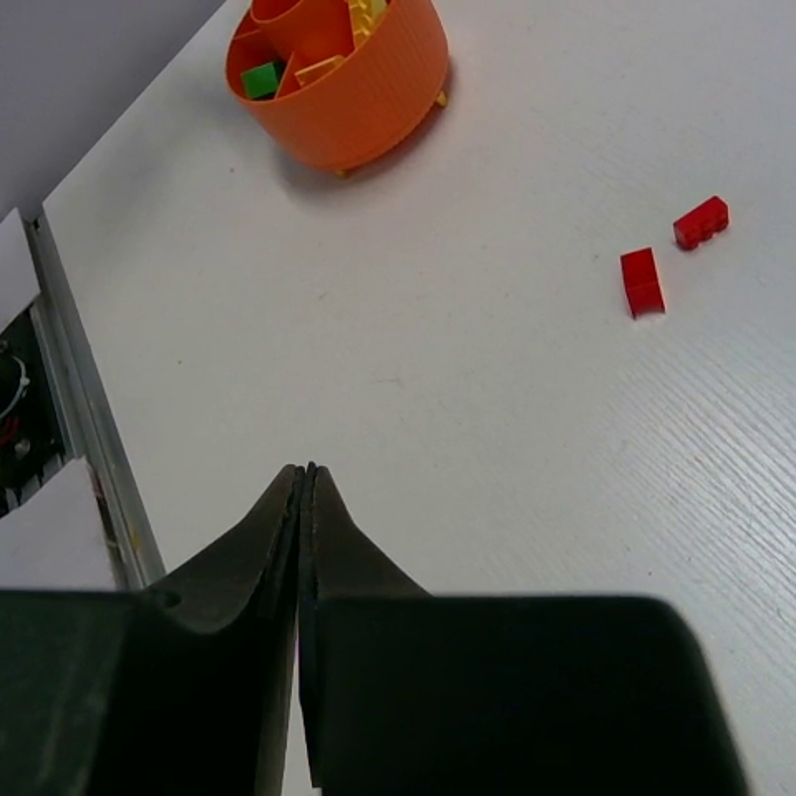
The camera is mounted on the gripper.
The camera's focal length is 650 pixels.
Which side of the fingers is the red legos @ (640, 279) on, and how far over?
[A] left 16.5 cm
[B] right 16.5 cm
[B]
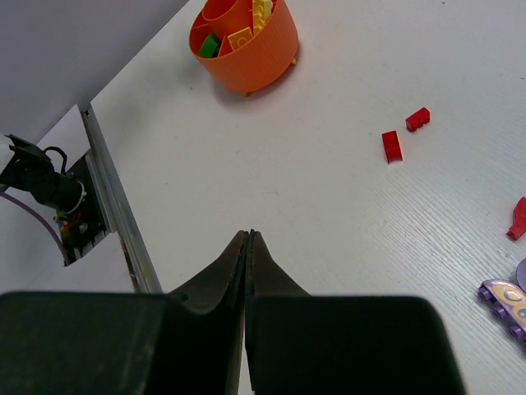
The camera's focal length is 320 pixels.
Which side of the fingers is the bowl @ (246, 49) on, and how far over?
Left 1.7 cm
